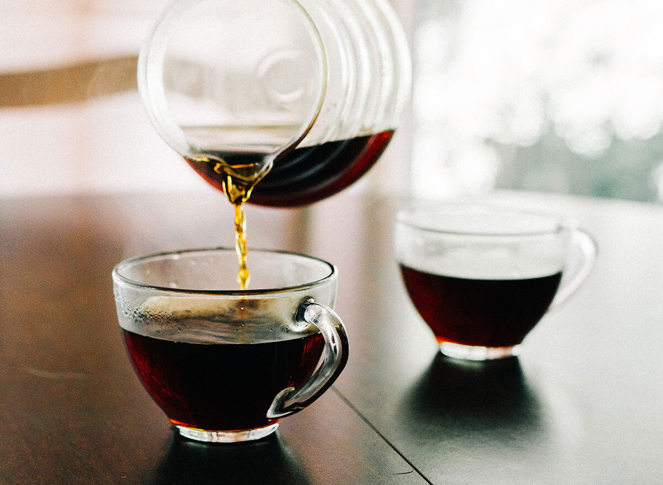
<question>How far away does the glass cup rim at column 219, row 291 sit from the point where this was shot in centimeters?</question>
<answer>48.7 centimetres</answer>
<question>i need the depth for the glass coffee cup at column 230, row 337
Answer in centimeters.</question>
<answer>49.7 centimetres</answer>
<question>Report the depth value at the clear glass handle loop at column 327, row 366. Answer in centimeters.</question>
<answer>49.8 centimetres</answer>
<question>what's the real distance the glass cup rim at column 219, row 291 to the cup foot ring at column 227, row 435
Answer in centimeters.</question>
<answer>6.5 centimetres</answer>
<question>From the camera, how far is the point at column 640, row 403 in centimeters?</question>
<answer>56.3 centimetres</answer>
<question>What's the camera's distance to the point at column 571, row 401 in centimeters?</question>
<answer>56.5 centimetres</answer>
